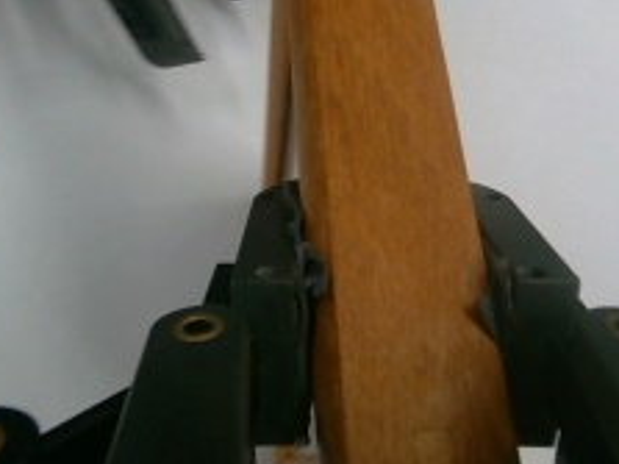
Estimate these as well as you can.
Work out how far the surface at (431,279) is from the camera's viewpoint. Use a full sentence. The surface at (431,279) is at a depth of 7.9 centimeters.
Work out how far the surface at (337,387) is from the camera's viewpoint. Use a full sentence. The surface at (337,387) is at a depth of 7.3 centimeters.
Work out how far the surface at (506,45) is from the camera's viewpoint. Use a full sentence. The surface at (506,45) is at a depth of 33.6 centimeters.
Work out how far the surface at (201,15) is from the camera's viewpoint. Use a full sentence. The surface at (201,15) is at a depth of 28.4 centimeters.
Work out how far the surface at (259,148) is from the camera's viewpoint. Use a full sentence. The surface at (259,148) is at a depth of 27.0 centimeters.
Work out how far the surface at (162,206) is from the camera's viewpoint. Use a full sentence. The surface at (162,206) is at a depth of 24.9 centimeters.
